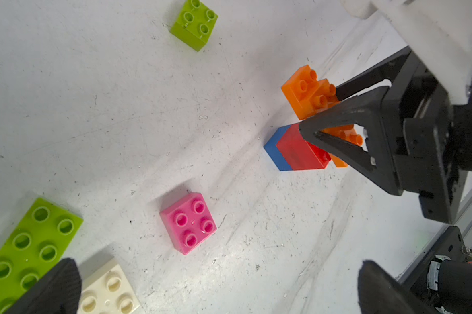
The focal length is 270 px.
> If the lego near <34, 246> were moved to the opposite side of the gripper, would it then be to the left of the gripper from the camera's view?
a. yes b. no
b
> Which way, left or right, would the lego near <34, 246> travel in the picture if someone kicked it straight away from the pink brick near <187, 218>?
a. right b. left
b
